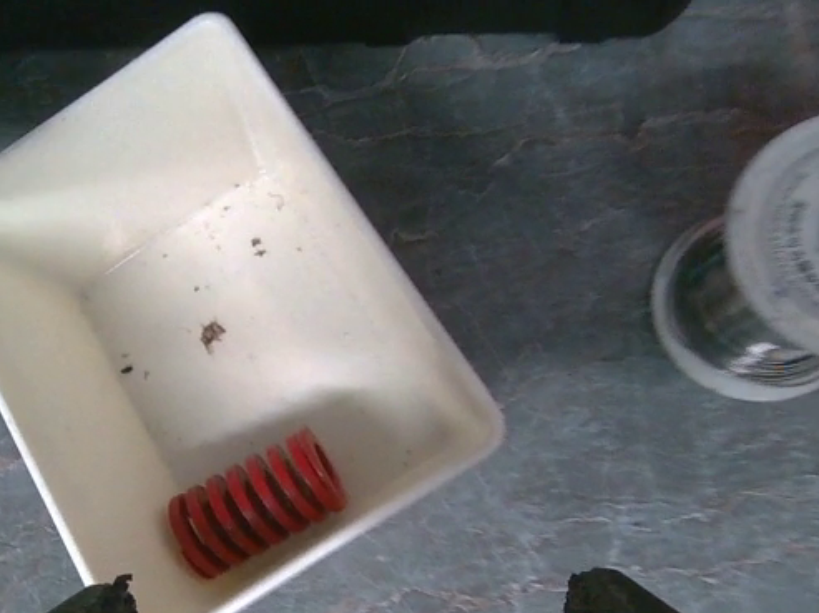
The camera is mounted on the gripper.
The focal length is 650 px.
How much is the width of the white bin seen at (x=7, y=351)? It's about 10.7 centimeters across.
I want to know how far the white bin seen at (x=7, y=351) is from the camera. About 18.3 centimeters.
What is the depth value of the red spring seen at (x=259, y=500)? Roughly 20.2 centimeters from the viewpoint.
